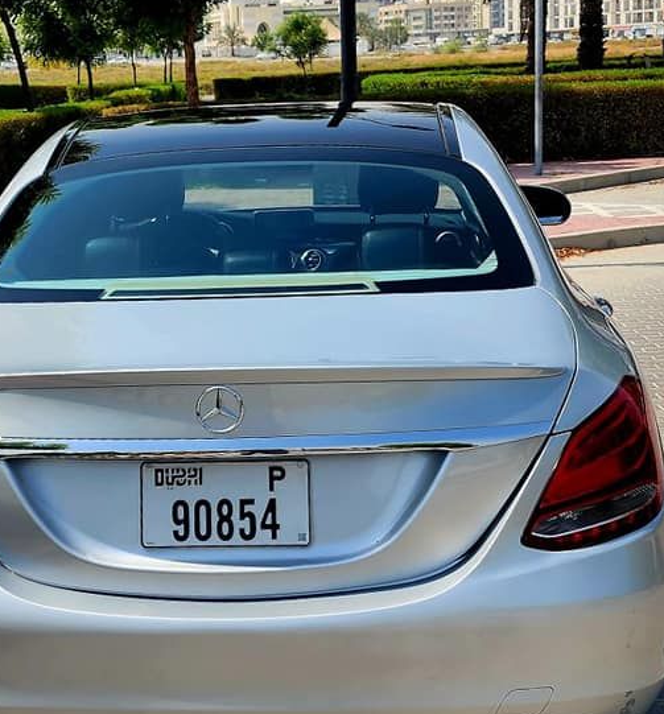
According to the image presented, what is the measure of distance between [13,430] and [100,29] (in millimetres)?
28707

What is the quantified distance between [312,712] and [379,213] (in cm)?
158

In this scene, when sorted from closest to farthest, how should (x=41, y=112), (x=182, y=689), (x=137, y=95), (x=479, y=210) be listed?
(x=182, y=689), (x=479, y=210), (x=41, y=112), (x=137, y=95)

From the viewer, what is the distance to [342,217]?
4.10 metres

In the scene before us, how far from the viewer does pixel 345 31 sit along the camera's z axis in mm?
17982

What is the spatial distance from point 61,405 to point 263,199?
268 cm

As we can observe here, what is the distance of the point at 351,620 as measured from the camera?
273 centimetres

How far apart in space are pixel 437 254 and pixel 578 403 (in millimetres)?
852

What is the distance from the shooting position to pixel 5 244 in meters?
3.66

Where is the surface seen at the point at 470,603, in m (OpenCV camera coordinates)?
(0.25, 0.45, 2.75)

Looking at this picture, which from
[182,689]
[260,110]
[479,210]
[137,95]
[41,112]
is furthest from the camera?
[137,95]

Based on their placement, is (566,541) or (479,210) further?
(479,210)

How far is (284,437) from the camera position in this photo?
2748 mm

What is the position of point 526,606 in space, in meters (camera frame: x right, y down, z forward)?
(0.35, 0.46, 2.77)

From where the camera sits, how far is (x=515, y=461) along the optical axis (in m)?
2.78

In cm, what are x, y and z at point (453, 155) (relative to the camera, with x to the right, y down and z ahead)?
(32, -54, 397)

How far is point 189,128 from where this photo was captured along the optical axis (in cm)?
430

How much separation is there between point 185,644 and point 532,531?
674 millimetres

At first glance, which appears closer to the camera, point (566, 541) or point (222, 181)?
point (566, 541)

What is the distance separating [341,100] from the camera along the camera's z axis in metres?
4.81

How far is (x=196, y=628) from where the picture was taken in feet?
8.95

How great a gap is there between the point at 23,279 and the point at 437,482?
121 cm
